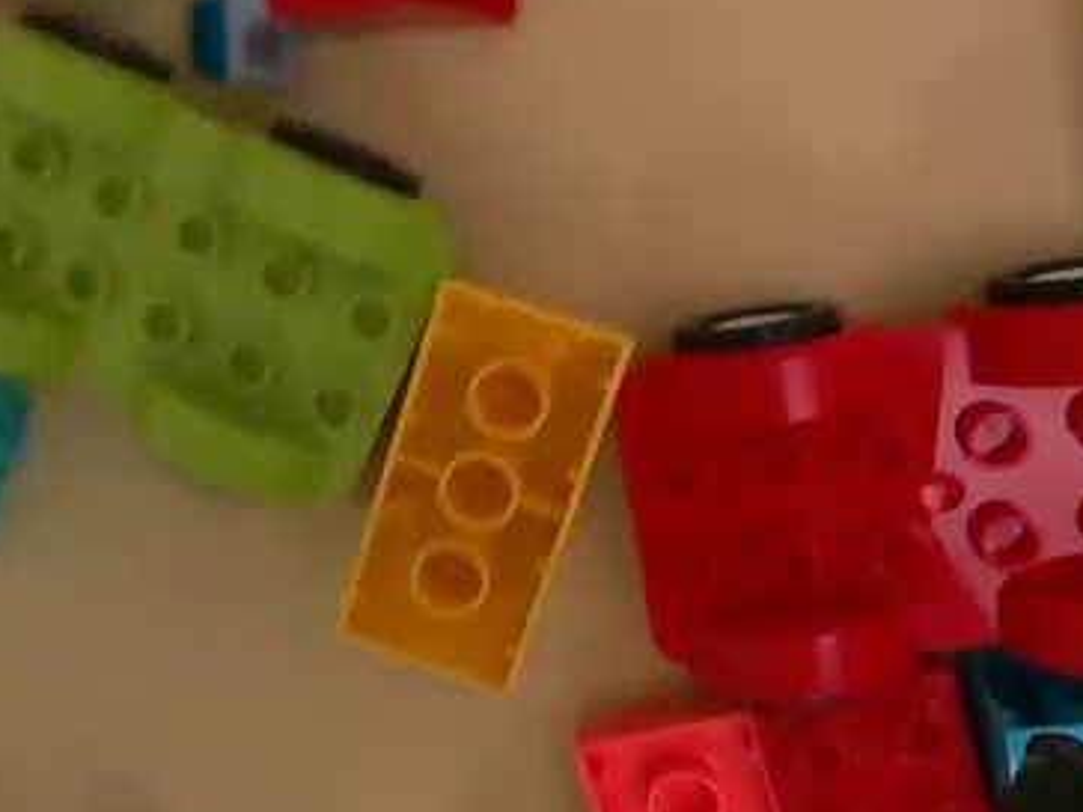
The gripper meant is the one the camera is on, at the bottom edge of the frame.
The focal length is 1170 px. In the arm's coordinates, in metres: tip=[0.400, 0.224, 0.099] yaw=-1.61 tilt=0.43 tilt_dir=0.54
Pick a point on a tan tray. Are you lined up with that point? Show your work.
Tan tray: at (203, 679)
Spot straight below the gripper: (599, 499)
Gap right in the picture ≈ -0.079 m
Gap up in the picture ≈ -0.040 m
Picture right, in the arm's axes = (cos(yaw), sin(yaw)) = (cos(-1.61), sin(-1.61)) = (-0.039, -0.999)
Picture up, in the arm's axes = (-sin(yaw), cos(yaw)) = (0.999, -0.039)
Move = gap right * picture right + gap up * picture up = -0.079 * (-0.039, -0.999) + (-0.040) * (0.999, -0.039) = (-0.037, 0.080) m
Target = tip + move = (0.400, 0.224) + (-0.037, 0.080) = (0.363, 0.304) m
Length of the move = sqrt((-0.037)^2 + 0.080^2) = 0.088 m
Lined up (within 0.02 m)? 0.088 >= 0.02, so no
